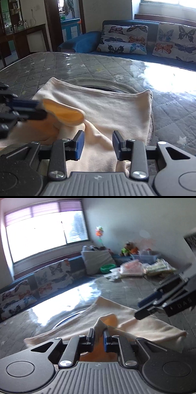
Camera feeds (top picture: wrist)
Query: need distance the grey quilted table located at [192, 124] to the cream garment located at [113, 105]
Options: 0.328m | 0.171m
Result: 0.171m
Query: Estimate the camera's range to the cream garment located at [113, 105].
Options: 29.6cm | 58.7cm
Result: 29.6cm
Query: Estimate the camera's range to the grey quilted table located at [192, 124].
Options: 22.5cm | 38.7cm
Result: 22.5cm
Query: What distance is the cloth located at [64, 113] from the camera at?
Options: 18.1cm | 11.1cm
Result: 18.1cm
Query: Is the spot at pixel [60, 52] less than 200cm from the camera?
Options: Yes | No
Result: Yes
